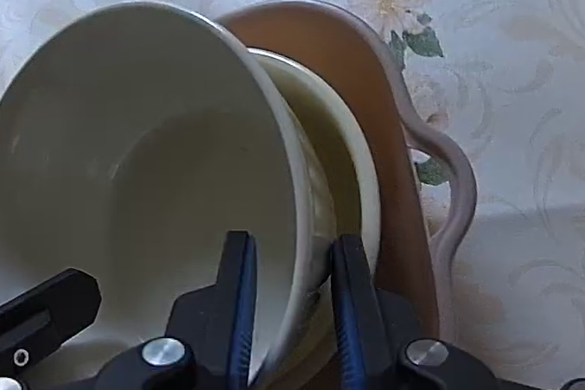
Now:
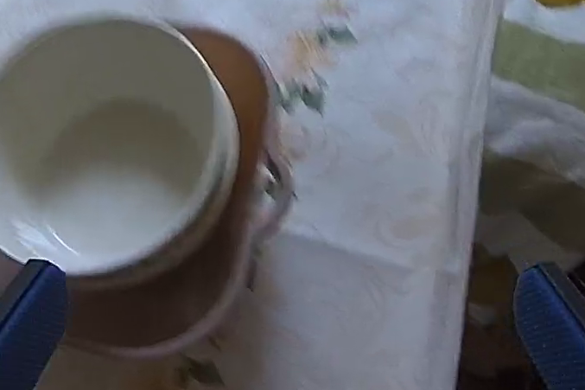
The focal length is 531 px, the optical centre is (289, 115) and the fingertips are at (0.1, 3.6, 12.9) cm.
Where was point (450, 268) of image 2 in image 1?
out of view
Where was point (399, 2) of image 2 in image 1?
out of view
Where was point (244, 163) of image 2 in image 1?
[381, 159]
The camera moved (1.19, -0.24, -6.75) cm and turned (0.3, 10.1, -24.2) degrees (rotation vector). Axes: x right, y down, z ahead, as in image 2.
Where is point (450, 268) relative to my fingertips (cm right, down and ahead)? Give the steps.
In image 1: out of view, so can't triangulate
Depth ≈ 22.5 cm
Right of the camera ≈ 7.3 cm
Down from the camera ≈ 6.9 cm
From the fingertips = (right, down, depth) − fingertips = (7.3, 6.9, 22.5) − (0.1, 3.6, 12.9) = (7.2, 3.3, 9.6) cm
Between the fingers? no
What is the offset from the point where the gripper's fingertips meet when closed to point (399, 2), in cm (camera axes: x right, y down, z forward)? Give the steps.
In image 1: out of view, so can't triangulate
Depth ≈ 30.5 cm
Right of the camera ≈ 6.5 cm
Down from the camera ≈ -6.7 cm
From the fingertips = (right, down, depth) − fingertips = (6.5, -6.7, 30.5) − (0.1, 3.6, 12.9) = (6.4, -10.3, 17.6) cm
Between the fingers? no
